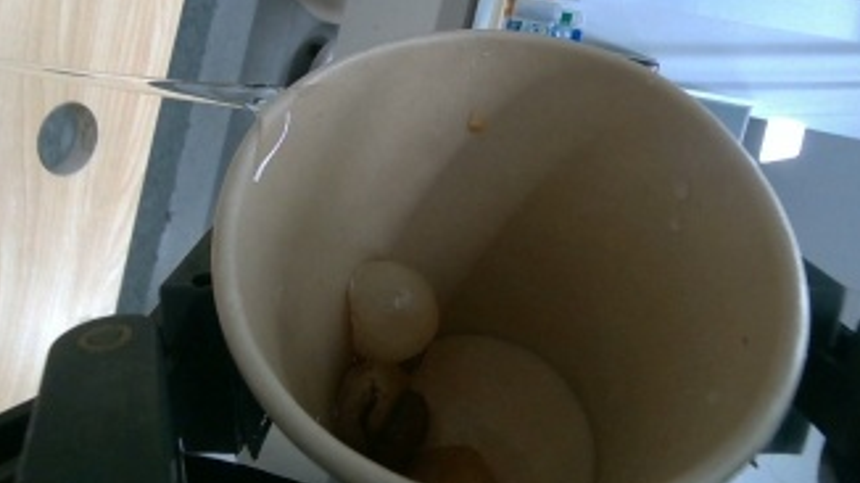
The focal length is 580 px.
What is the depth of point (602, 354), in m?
0.112
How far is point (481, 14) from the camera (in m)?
1.445
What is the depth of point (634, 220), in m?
0.096
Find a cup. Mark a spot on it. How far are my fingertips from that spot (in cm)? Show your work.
Where the fingertips would meet: at (468, 218), depth ≈ 11.2 cm
Cup: at (513, 265), depth ≈ 12.8 cm
Ahead = object depth - fingertip depth = 12.8 - 11.2 = 1.6 cm
Right of the fingertips ≈ 1.1 cm
Down from the fingertips ≈ 1.2 cm
Straight-line distance = sqrt(ahead^2 + right^2 + down^2) = sqrt(1.6^2 + 1.1^2 + 1.2^2) = 2.3 cm
